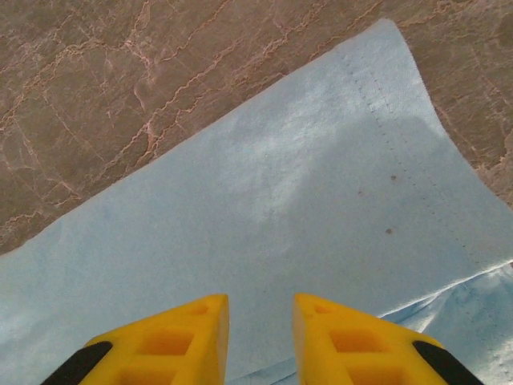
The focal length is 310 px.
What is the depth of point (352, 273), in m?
0.138
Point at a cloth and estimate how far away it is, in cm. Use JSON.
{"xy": [332, 188], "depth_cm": 13.9}
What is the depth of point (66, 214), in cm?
16.0
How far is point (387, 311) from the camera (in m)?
0.133
